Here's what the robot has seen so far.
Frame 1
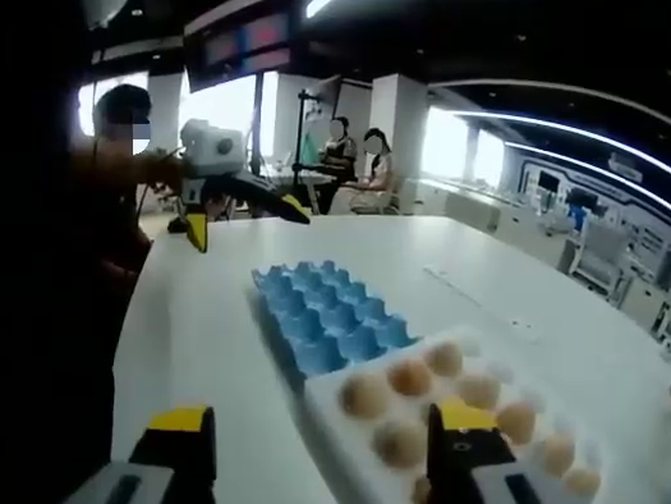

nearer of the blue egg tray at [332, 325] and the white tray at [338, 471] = The white tray.
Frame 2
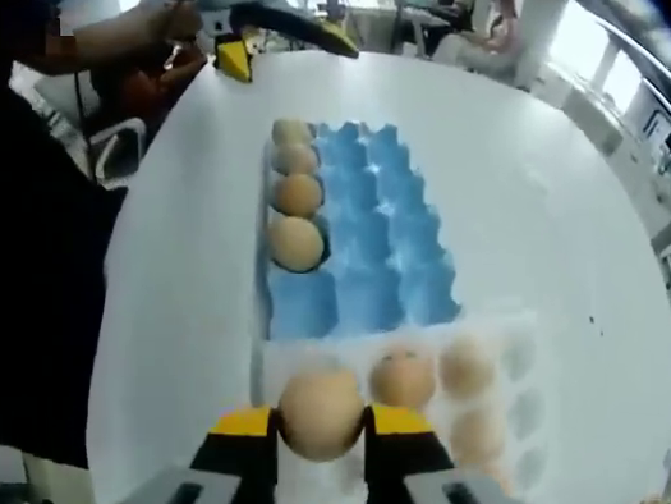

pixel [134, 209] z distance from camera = 10.0 inches.
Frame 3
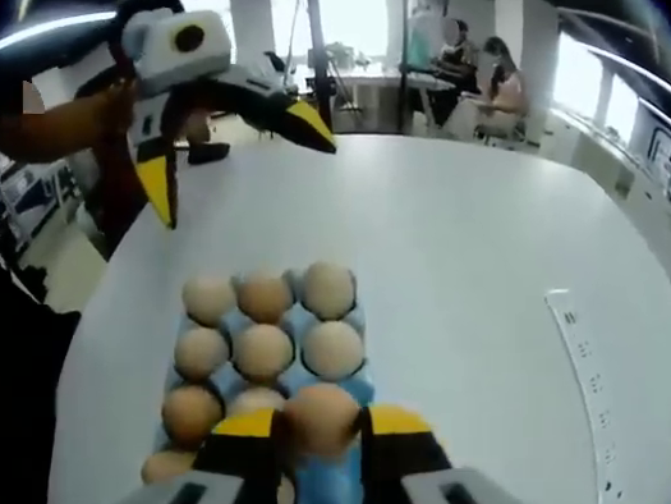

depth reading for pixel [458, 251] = 11.2 inches.
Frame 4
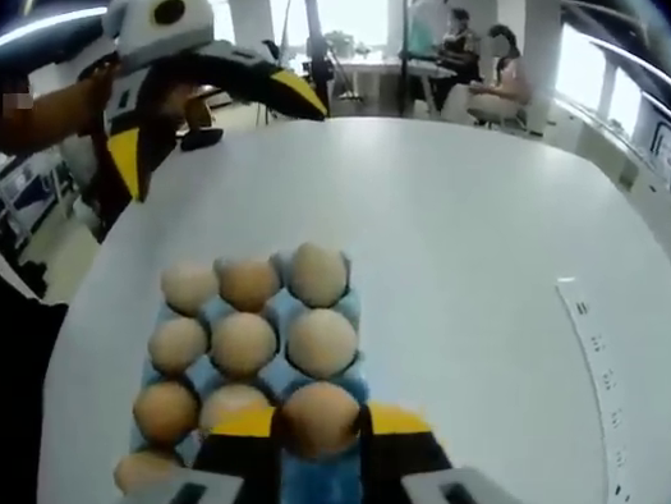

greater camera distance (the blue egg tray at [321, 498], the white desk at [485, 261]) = The white desk.
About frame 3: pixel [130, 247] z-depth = 12.3 inches.
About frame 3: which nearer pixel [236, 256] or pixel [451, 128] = Pixel [236, 256].
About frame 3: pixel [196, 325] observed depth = 7.3 inches.
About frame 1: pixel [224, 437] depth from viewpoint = 6.7 inches.
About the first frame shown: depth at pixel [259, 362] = 10.4 inches.
